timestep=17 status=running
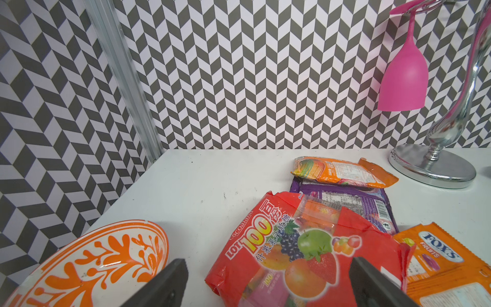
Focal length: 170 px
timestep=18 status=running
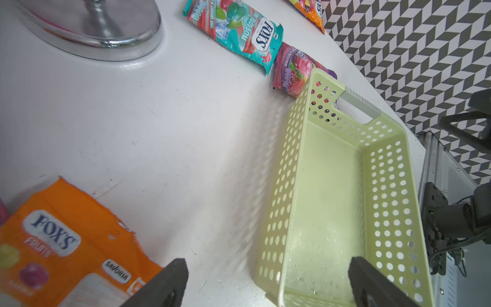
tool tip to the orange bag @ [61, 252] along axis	3 centimeters
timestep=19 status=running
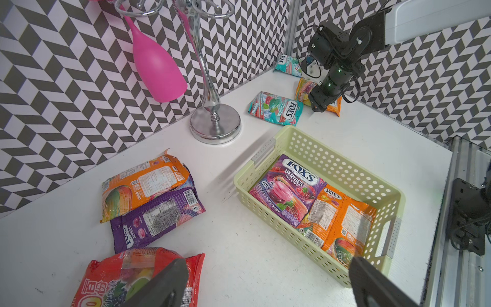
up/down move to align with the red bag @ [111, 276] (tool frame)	17 centimeters down
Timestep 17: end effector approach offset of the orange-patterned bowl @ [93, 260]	7 centimeters
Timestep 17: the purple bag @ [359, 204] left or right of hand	right
